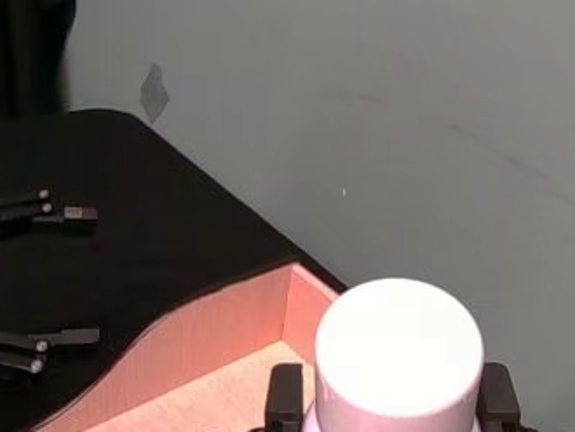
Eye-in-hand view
Depth of the surface at (x=305, y=150) from the viewer? Give it in inches. Roughly is fine. Number only.
=> 25
Depth of the surface at (x=443, y=47) from the viewer? Give it in inches. Roughly is fine. Number only.
=> 18
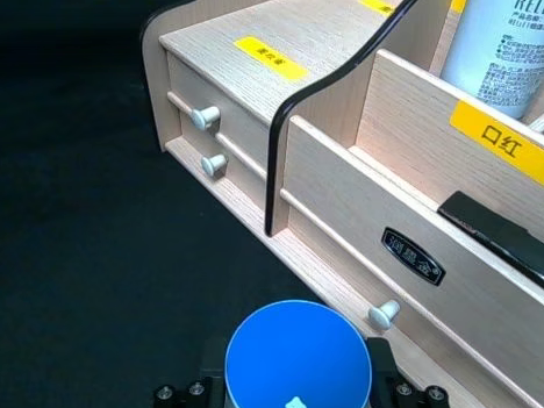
Depth of the surface at (x=423, y=20) from the viewer? Give it in inches. Roughly is fine. Number only.
=> 9
Depth of the surface at (x=185, y=219) from the viewer? Give it in inches. Roughly is fine. Number only.
=> 11
